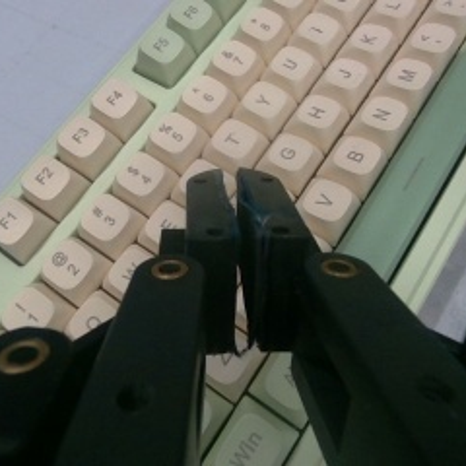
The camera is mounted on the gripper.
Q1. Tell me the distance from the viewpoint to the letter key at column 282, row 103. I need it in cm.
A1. 14.8 centimeters

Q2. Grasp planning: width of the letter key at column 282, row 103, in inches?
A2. 0.7 inches

